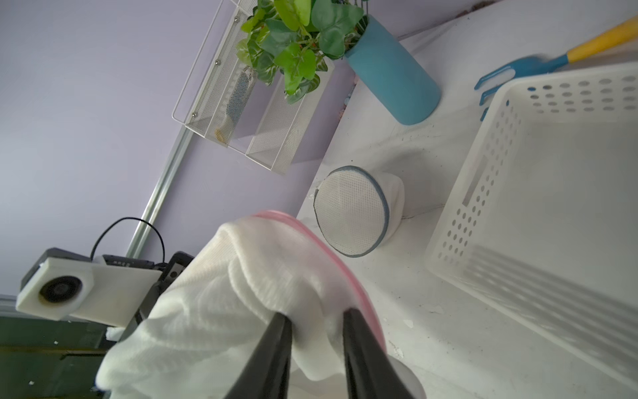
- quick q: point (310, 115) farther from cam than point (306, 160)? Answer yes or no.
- No.
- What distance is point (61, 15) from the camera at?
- About 45.6 cm.
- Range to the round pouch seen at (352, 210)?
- It's 40.6 cm away.
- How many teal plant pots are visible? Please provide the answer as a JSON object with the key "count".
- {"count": 1}
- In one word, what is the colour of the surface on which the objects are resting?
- White
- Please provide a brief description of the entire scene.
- A white surface holds a perforated white basket, a round mesh item with a grey rim, a teal pot of green leaves and a blue pronged tool with a yellow handle. In the foreground, dark gripper fingers are at a white fabric item with a pink edge. A wire shelf is mounted on the pale wall, and a white device with a dark round lens is visible at the left.
